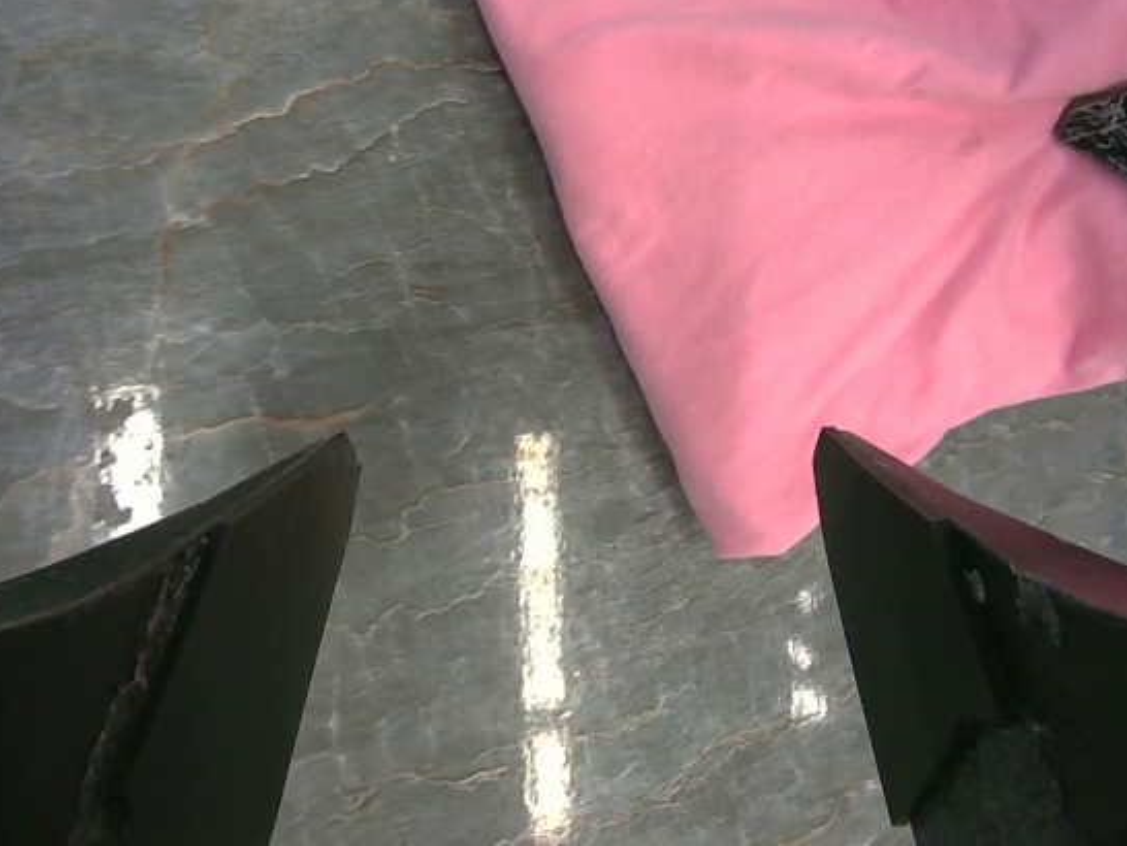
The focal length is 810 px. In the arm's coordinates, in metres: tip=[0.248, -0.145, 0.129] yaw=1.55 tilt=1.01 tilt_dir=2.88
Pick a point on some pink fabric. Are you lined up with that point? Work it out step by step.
Pink fabric: pixel (793, 71)
Where the gripper would land if lowered straight down: (456, 443)
Gap right in the picture: about 0.090 m
Gap up in the picture: about 0.113 m
Picture right, in the arm's axes = (cos(yaw), sin(yaw)) = (cos(1.55), sin(1.55)) = (0.021, 1.000)
Picture up, in the arm's axes = (-sin(yaw), cos(yaw)) = (-1.000, 0.021)
Move = gap right * picture right + gap up * picture up = 0.090 * (0.021, 1.000) + 0.113 * (-1.000, 0.021) = (-0.111, 0.092) m
Goal = tip + move = (0.248, -0.145) + (-0.111, 0.092) = (0.137, -0.053) m
Distance to move = sqrt((-0.111)^2 + 0.092^2) = 0.144 m
Lined up (within 0.02 m)? 0.144 >= 0.02, so no
